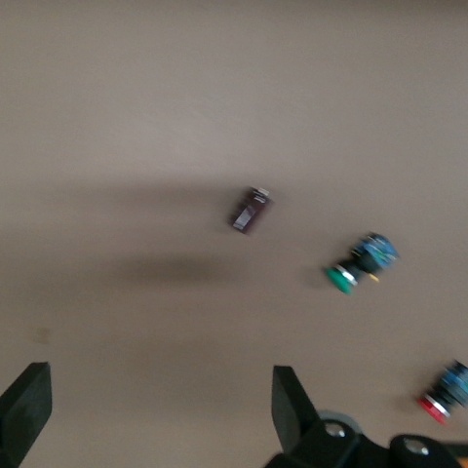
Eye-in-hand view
forward fingertip travel left to the green-capped button:
11 inches
the green-capped button left-right offset from the jaws:
9 inches right
wrist-cam end effector alignment to the dark red cylinder:
3 inches right, 2 inches up
